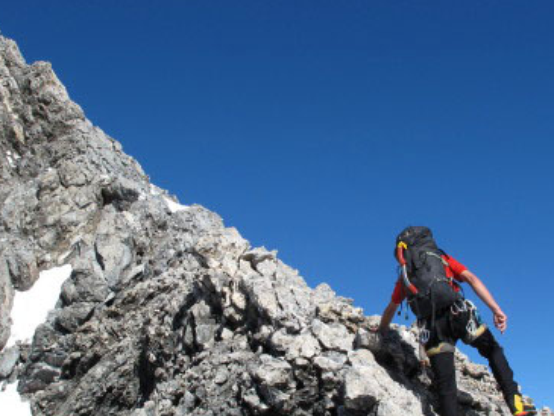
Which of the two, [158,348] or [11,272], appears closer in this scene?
[158,348]

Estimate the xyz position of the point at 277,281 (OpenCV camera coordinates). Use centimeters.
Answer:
(0, 179, 1397)

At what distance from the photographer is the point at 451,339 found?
972 cm

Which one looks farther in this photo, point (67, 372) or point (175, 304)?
point (67, 372)

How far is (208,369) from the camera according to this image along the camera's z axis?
41.2ft

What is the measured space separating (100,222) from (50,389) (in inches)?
469

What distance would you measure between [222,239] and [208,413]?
22.3 ft

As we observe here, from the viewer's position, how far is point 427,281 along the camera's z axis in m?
9.97

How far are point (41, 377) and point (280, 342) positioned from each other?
61.4ft

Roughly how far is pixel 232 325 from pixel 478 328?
19.8 feet

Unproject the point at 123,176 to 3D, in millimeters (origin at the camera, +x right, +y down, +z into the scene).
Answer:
(-9311, -1844, 35916)

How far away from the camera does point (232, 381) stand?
11.5 metres

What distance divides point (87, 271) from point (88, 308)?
2355mm

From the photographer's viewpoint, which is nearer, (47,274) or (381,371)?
(381,371)

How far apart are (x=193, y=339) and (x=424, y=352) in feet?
21.3

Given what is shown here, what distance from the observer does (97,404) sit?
56.5 feet

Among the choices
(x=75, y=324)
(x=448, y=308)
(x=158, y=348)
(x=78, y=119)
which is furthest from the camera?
(x=78, y=119)

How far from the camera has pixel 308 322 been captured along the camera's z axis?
12317 mm

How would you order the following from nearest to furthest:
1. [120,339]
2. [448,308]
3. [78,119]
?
[448,308] → [120,339] → [78,119]

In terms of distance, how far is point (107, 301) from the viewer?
84.4ft

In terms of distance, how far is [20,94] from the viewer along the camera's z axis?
39.0 meters

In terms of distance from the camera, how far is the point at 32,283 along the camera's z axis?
30.7 meters

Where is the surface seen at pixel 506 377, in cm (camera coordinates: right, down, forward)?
(392, 290, 971)
